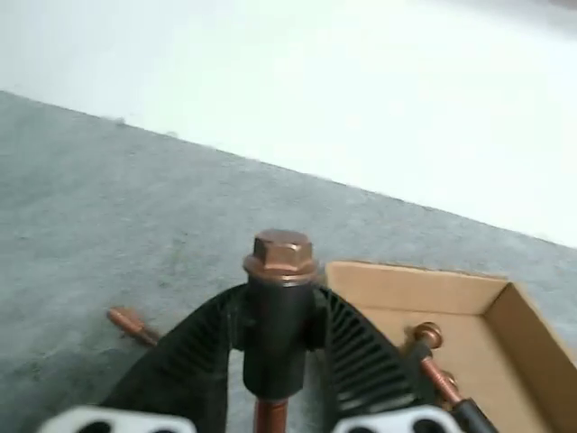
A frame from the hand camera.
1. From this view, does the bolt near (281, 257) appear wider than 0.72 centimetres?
Yes.
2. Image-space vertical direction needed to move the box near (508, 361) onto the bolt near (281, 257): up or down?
Up.
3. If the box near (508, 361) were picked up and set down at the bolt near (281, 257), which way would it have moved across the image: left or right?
Left.
